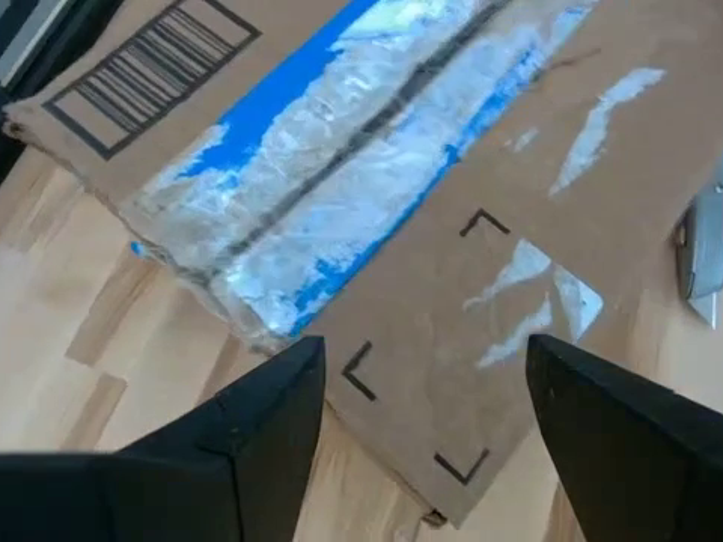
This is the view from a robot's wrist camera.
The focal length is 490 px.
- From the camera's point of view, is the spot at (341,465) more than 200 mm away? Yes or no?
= yes
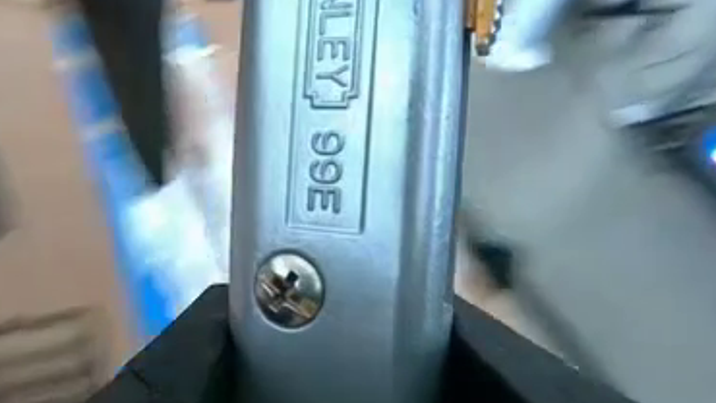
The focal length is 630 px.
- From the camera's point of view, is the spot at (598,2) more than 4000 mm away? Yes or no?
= no
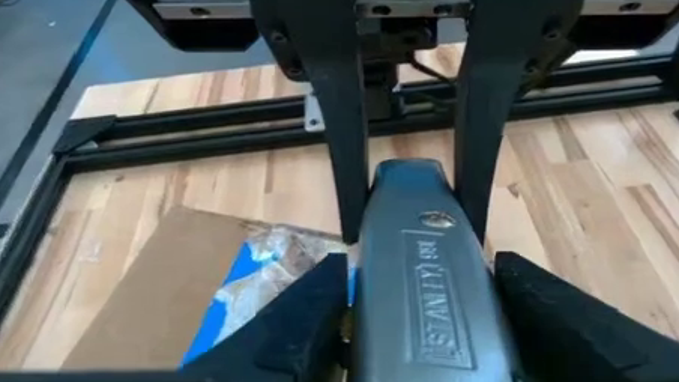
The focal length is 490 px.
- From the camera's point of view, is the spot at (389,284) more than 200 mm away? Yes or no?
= no
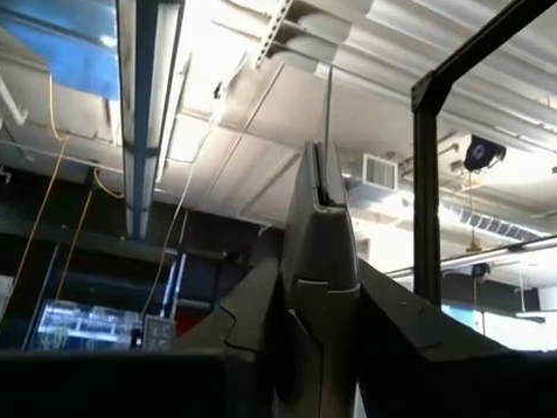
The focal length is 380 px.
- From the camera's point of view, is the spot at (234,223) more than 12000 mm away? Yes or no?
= no
